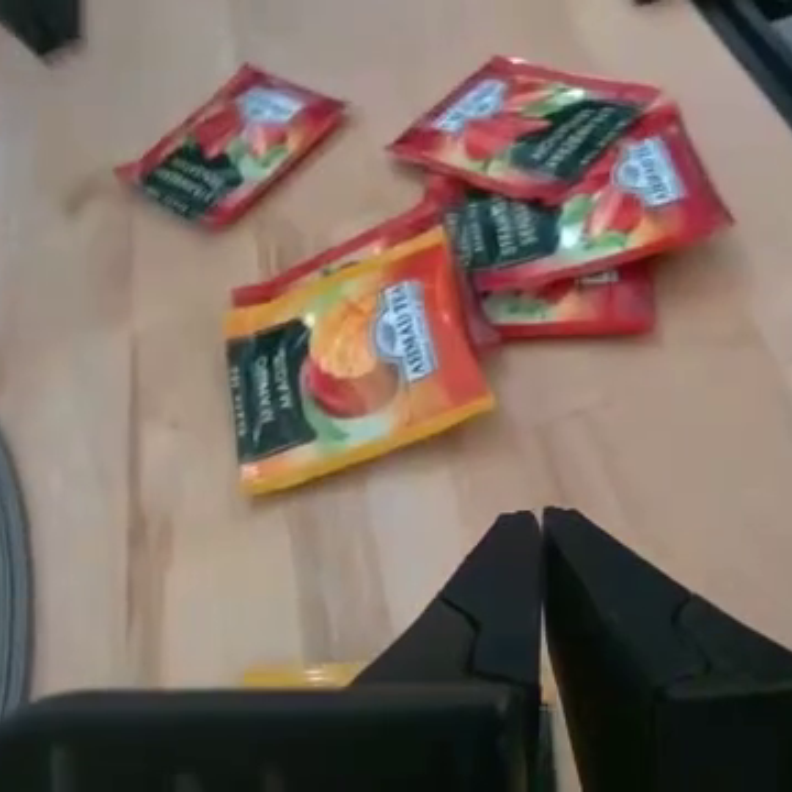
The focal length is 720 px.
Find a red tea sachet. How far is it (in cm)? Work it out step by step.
Position in the image: (267, 119)
Edges: (162, 205), (305, 88)
Apparent size = √((305 - 162)² + (205 - 88)²) = 185 px
Real size ≈ 7.4 cm
Distance from the camera = focal length · real size / apparent size = 720 · 7.4 / 185 = 28.8 cm
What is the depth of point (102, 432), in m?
0.220
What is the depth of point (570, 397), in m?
0.196
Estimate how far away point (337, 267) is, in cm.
23.0
